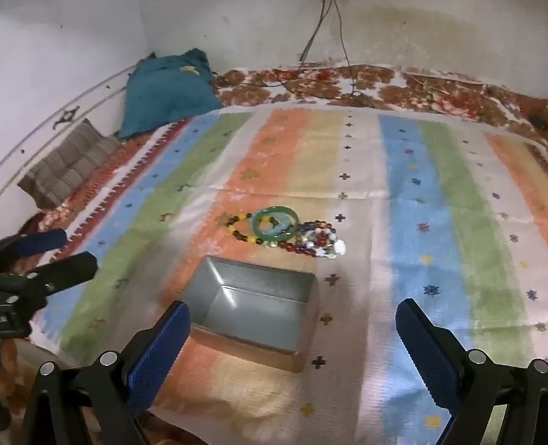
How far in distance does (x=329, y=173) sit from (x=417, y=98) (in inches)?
21.78

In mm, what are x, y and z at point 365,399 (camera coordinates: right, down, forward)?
(89, 179, 206)

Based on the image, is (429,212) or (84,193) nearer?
(429,212)

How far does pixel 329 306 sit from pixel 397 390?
135 millimetres

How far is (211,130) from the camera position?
28.91 inches

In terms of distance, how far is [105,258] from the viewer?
42.2 cm

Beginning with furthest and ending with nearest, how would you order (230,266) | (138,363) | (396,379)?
1. (230,266)
2. (396,379)
3. (138,363)

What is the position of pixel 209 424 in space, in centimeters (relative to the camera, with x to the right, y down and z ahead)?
(-6.3, 17.8, 17.4)

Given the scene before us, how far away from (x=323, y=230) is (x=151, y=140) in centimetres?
68.7

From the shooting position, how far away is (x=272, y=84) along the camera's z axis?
2.997 feet

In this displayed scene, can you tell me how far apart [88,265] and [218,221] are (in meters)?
0.31

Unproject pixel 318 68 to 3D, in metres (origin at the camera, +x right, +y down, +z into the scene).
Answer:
(0.171, -0.639, 0.930)

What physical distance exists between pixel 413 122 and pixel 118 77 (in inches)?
48.61

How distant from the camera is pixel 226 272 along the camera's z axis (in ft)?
1.06

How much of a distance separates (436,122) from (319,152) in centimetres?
41.1

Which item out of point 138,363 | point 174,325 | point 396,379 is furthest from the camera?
point 396,379

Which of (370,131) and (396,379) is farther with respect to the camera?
(370,131)

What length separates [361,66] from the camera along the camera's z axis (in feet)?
2.83

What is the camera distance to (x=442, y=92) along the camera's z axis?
27.98 inches

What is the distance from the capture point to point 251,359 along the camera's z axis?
0.848 feet

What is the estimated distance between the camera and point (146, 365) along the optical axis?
0.07m

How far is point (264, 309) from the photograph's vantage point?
1.025 ft

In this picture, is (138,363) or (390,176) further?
(390,176)
